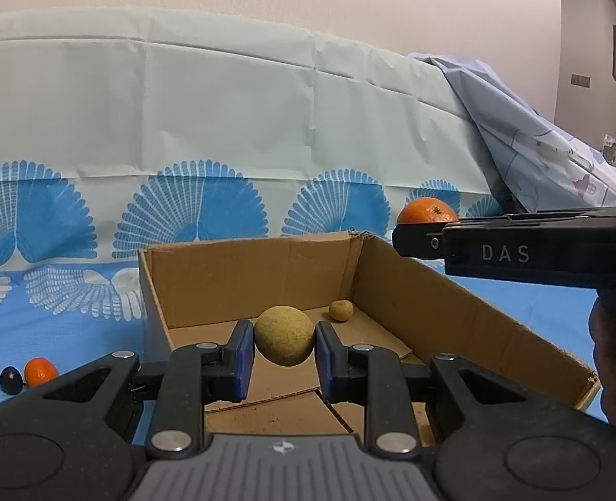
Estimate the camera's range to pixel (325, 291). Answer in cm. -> 49.5
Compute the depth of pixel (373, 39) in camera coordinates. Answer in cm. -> 90.4
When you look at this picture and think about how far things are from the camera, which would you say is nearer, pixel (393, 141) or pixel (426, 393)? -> pixel (426, 393)
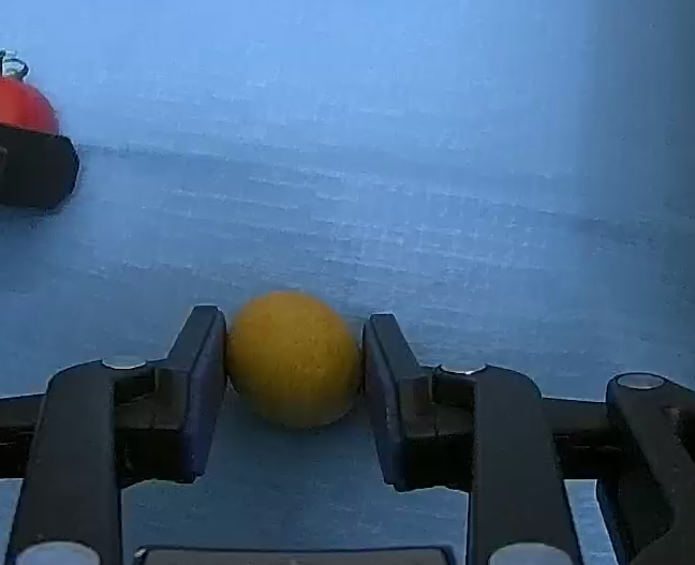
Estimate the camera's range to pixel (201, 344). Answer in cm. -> 12.2
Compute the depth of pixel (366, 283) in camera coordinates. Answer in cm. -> 18.3
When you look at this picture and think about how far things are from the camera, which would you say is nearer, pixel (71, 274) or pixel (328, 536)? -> pixel (328, 536)
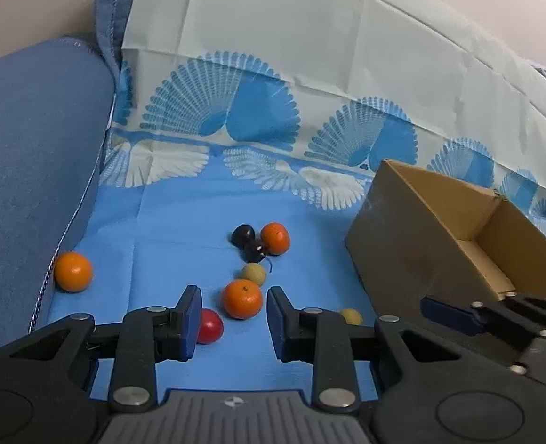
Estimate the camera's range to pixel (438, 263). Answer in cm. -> 31.5
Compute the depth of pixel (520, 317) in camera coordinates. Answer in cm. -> 17.7
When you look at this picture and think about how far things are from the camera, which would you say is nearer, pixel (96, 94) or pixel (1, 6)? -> pixel (96, 94)
